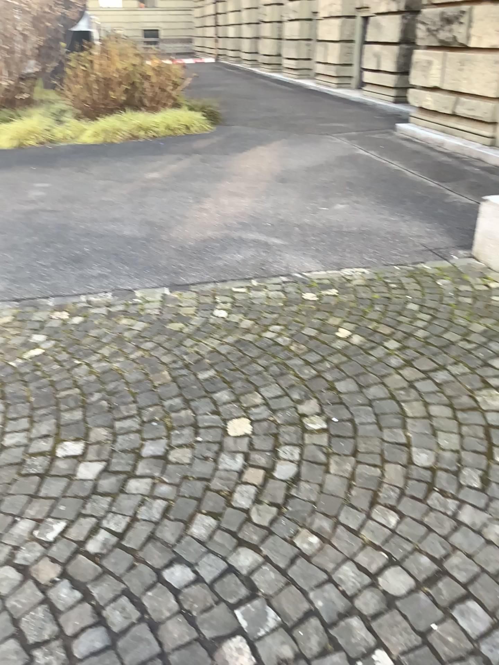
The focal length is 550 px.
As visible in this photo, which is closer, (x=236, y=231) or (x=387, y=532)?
(x=387, y=532)

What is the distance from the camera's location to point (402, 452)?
210cm

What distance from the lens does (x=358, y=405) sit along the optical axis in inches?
93.2

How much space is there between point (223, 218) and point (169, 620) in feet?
12.1

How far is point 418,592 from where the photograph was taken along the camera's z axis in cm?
157

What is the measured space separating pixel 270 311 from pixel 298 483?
135 cm

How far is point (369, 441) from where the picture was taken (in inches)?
84.8

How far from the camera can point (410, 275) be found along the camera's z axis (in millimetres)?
3604

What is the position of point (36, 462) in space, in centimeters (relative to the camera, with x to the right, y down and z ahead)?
(-80, 52, 207)

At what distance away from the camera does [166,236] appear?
418 centimetres

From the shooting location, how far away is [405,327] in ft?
9.77

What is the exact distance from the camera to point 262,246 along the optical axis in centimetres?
410

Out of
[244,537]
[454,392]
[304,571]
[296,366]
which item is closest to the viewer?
[304,571]

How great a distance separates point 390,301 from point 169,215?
7.59ft

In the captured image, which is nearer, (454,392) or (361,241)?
(454,392)

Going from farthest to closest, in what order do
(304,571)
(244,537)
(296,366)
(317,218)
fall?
(317,218)
(296,366)
(244,537)
(304,571)

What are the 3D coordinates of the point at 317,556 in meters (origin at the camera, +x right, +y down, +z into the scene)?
(0.21, 0.70, 1.69)

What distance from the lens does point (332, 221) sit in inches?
183

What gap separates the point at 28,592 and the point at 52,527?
24 cm

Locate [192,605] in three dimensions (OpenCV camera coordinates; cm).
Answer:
(-16, 78, 155)

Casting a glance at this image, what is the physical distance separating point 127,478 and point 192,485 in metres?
0.24

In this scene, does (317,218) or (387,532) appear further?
(317,218)

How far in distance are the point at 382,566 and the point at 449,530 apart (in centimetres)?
28
